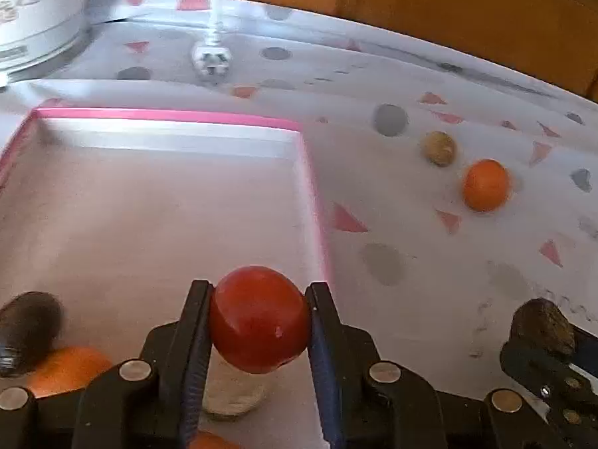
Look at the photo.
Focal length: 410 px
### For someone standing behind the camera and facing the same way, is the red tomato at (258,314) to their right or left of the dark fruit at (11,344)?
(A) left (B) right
(B) right

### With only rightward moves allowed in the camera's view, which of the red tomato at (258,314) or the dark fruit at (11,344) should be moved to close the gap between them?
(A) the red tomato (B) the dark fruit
(B) the dark fruit

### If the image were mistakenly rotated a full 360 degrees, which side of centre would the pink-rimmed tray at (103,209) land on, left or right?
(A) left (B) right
(A) left

